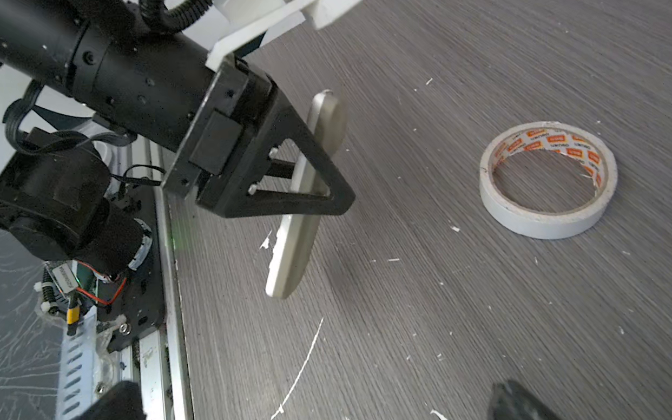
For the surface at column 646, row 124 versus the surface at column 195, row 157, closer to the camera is the surface at column 195, row 157.
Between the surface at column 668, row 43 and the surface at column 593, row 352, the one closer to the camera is the surface at column 593, row 352.
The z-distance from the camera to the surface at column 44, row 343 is 14.7 inches.
